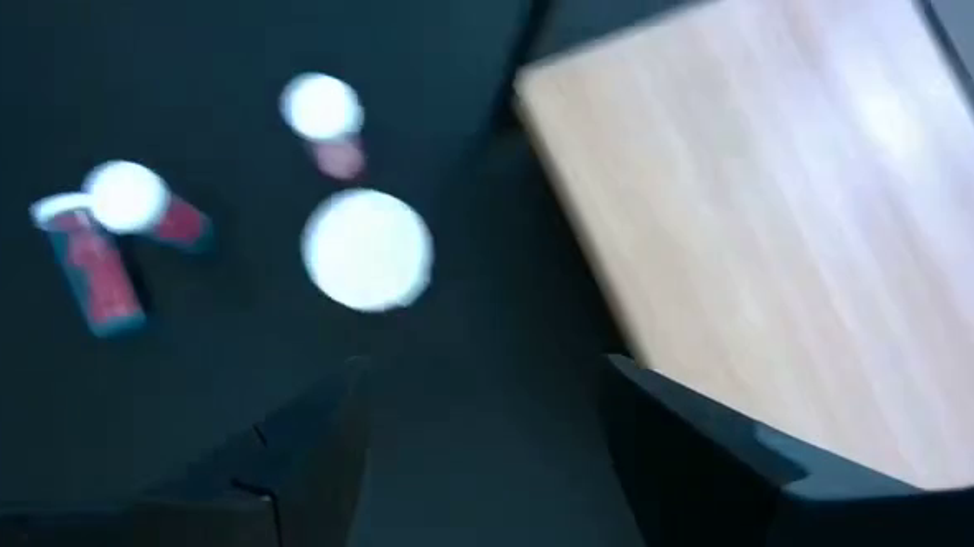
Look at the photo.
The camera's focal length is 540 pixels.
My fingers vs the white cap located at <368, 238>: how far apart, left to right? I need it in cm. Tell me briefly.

Maybe 4.0cm left.

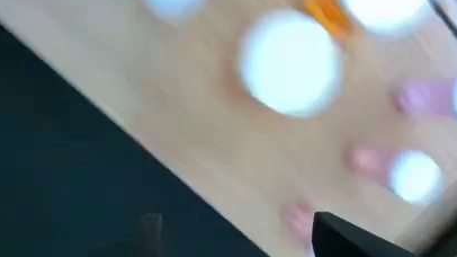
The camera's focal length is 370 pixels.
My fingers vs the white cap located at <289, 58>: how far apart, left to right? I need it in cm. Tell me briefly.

Maybe 2.5cm right.

